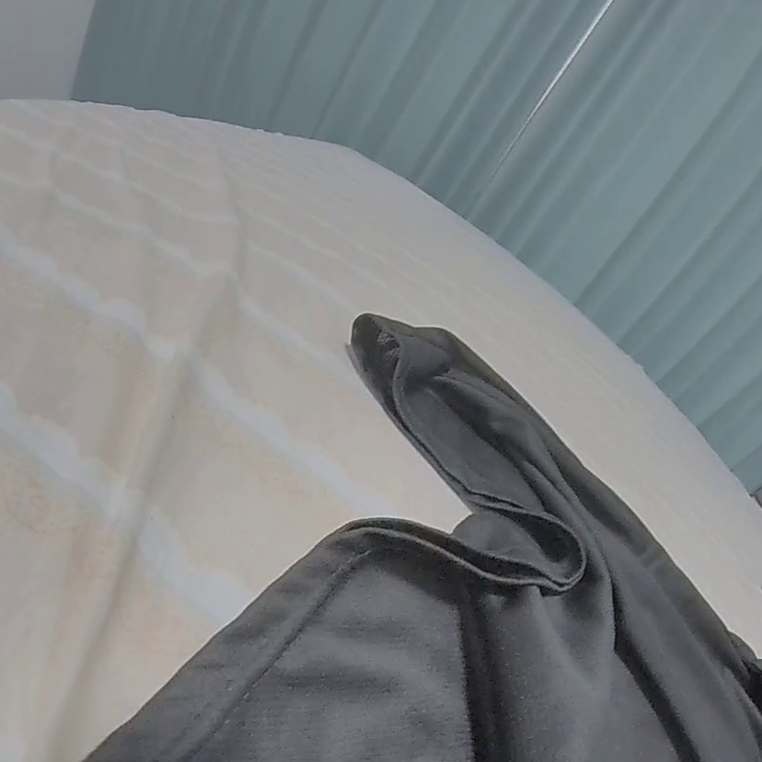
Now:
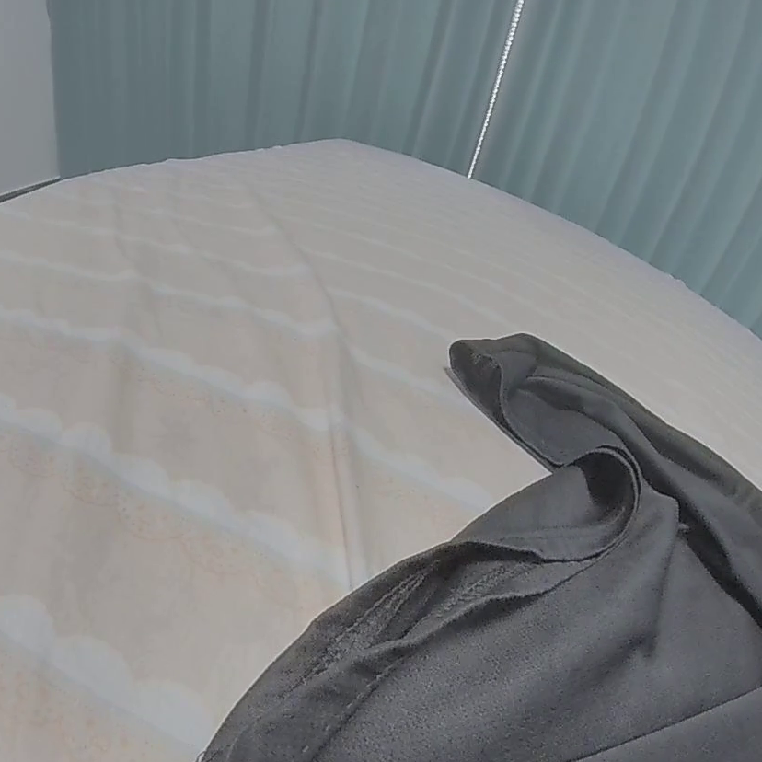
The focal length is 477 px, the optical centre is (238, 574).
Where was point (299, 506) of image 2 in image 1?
[95, 423]
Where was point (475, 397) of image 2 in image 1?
[369, 377]
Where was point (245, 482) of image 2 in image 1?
[44, 386]
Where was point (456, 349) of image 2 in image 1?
[360, 323]
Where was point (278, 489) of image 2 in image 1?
[80, 401]
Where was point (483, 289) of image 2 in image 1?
[423, 295]
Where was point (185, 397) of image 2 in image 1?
[27, 294]
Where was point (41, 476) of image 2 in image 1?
out of view
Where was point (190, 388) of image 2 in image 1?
[37, 288]
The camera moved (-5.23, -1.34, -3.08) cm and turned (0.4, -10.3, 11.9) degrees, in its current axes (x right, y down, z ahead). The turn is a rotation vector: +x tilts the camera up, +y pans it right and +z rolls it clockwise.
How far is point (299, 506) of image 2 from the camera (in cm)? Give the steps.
Match in image 1: (95, 423)
Lens distortion: small
Corrected for the turn = (95, 423) rotated by (-0.4, 10.3, -11.9) degrees = (158, 455)
Disparity in x = 158 - 299 = -141 px
Pixels from centre = 158 - 238 = -80 px
Depth = (focal length * move right - pixels from centre * move ahead) / disparity = (477 * (-5.23) - (-80) * (-3.08)) / (-141) = (-2494.71 - 246.4) / (-141) = -2741.11 / (-141) = 19.4 cm
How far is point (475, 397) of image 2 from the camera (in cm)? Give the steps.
Match in image 1: (369, 377)
Lens distortion: too large to triangulate
Depth ≈ 24.5 cm
